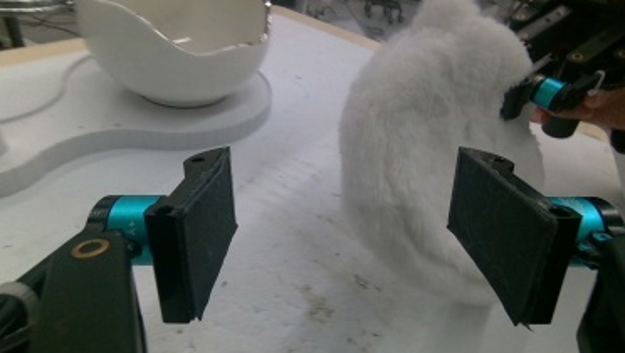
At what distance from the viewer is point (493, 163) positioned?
93mm

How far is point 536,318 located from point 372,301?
12.5 cm

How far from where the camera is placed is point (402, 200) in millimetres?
165

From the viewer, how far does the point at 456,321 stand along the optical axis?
196 mm

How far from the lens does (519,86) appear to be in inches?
7.25

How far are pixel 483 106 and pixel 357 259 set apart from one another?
109 mm

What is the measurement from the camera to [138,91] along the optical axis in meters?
0.259

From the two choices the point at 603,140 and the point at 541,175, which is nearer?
the point at 541,175

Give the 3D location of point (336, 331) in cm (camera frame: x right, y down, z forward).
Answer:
(1.2, 7.5, 17.7)

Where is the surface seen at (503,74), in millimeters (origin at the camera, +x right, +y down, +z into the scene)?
(94, -50, 179)

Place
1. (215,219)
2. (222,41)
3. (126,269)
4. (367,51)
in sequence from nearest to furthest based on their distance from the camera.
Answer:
(126,269) → (215,219) → (222,41) → (367,51)

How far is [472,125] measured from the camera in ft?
0.615

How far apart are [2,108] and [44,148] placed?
6.5 cm

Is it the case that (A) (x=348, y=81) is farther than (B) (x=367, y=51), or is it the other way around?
(B) (x=367, y=51)

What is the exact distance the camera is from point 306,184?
26.6 centimetres

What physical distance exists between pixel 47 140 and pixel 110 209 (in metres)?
0.187

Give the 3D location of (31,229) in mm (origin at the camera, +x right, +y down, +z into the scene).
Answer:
(-146, 27, 186)

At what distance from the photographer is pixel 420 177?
17.2 centimetres

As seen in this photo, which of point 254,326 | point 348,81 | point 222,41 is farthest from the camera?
point 348,81

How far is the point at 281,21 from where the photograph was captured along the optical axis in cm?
60.6

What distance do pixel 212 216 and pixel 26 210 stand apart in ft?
0.544

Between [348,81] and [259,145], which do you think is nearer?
[259,145]

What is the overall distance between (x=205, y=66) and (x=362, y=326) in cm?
18.8
